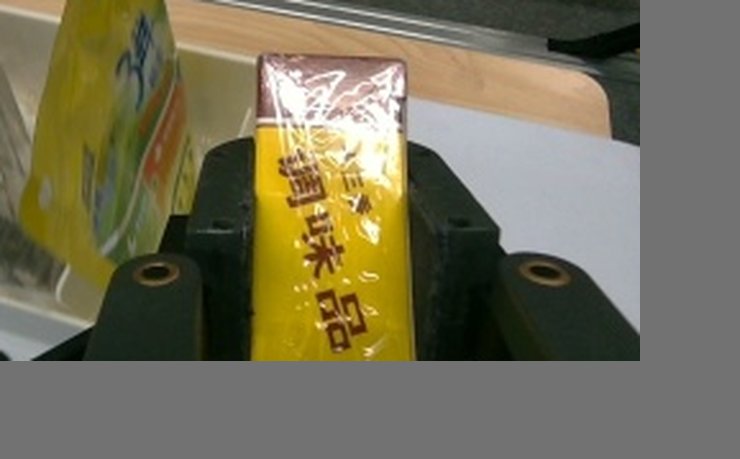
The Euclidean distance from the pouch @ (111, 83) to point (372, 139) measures eleven centimetres.
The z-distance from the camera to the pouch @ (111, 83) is sixteen centimetres.
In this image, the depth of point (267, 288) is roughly nine centimetres.
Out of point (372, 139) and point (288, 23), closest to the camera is point (372, 139).
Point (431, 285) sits eight centimetres from the camera.
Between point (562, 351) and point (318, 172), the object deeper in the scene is point (318, 172).
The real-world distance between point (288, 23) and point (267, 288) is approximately thirty-nine centimetres.
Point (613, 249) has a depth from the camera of thirty-five centimetres.
